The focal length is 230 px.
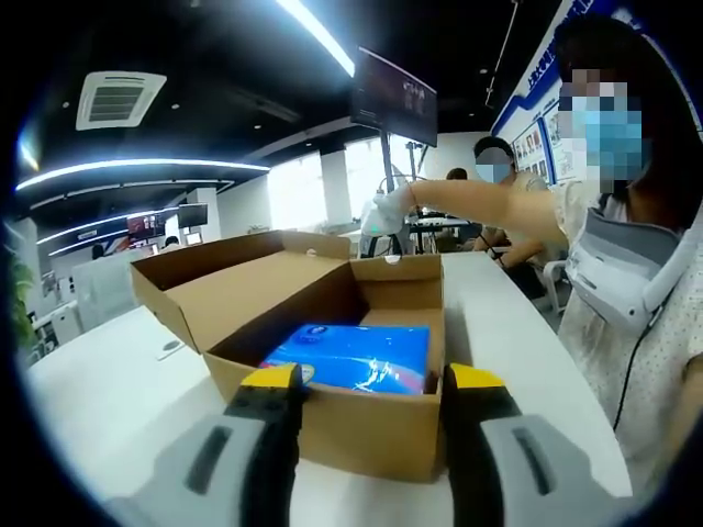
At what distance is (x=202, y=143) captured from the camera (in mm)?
2714

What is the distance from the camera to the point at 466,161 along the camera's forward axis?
385.7 cm

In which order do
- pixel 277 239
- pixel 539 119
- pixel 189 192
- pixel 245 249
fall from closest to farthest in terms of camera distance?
1. pixel 245 249
2. pixel 277 239
3. pixel 539 119
4. pixel 189 192

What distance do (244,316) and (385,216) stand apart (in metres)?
0.288

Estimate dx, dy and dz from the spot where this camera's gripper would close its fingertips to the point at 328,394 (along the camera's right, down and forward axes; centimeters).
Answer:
(-1.6, 1.0, -2.8)

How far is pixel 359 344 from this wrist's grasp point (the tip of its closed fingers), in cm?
6.4

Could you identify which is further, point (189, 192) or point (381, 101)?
point (189, 192)

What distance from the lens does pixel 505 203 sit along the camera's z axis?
390 millimetres

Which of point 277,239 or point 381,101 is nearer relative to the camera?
point 277,239

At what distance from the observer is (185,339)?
13.4 cm

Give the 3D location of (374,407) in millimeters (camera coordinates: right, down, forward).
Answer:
(3, 65, 92)

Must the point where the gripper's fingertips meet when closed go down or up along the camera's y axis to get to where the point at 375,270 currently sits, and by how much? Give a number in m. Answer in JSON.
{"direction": "up", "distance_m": 0.043}

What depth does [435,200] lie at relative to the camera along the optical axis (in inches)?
17.75

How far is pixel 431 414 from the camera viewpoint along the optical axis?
8.6 cm

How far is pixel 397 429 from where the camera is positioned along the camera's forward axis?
0.093 meters

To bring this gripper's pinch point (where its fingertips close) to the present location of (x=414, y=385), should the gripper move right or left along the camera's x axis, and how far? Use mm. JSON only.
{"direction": "right", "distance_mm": 32}

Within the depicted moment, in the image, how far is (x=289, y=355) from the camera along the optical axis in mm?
171

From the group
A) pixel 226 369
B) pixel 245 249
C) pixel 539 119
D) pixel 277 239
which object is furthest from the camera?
pixel 539 119

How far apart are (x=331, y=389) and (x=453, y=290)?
393mm

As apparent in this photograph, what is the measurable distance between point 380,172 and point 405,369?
4.680 metres

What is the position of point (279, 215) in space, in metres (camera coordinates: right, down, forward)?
(-2.021, -1.154, 4.902)

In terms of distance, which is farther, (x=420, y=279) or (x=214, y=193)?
(x=214, y=193)

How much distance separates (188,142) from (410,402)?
4263 millimetres

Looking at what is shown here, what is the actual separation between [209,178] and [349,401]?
5867 millimetres

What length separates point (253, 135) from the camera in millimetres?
3243

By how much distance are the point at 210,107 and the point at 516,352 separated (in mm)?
3525

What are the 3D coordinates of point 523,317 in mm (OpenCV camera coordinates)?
(232, 77, 282)
